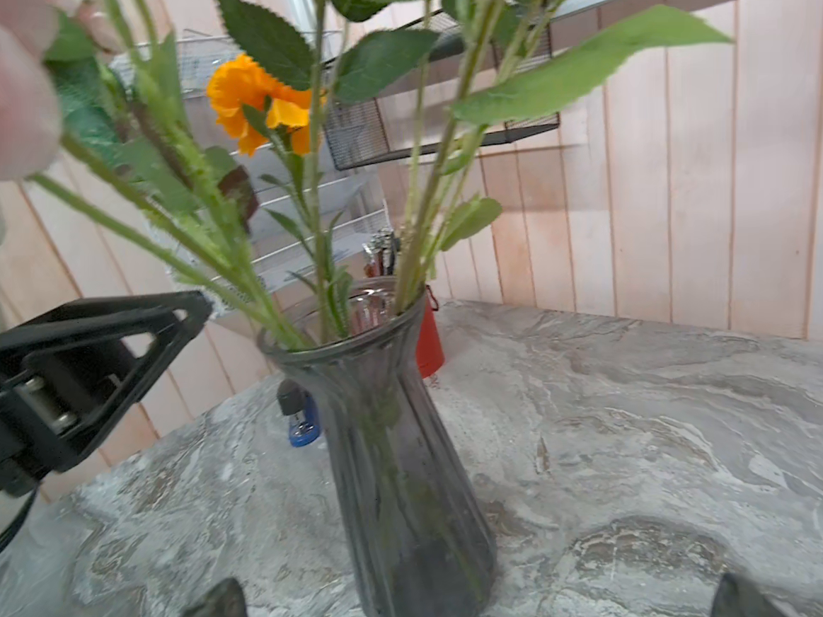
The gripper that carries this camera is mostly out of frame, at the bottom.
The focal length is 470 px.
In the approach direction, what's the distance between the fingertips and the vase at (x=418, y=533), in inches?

About 5.8 in along the axis.

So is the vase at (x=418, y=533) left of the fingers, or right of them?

Left, I think.

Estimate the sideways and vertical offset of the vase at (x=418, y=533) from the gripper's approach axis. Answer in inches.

You'd move 1.6 in left and 5.7 in down.

